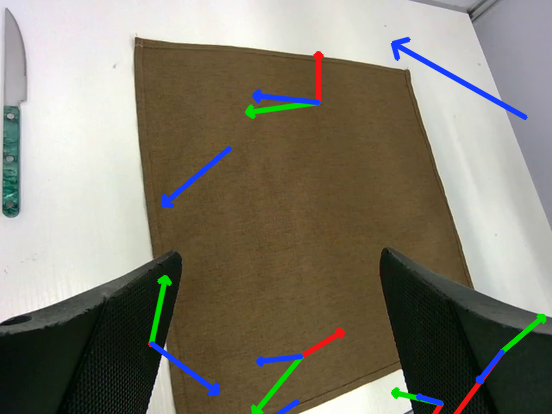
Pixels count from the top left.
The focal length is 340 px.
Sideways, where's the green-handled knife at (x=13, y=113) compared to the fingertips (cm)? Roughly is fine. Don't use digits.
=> Twenty-seven centimetres to the left.
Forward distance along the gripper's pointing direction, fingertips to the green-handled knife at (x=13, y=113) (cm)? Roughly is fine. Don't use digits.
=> Twenty-two centimetres.
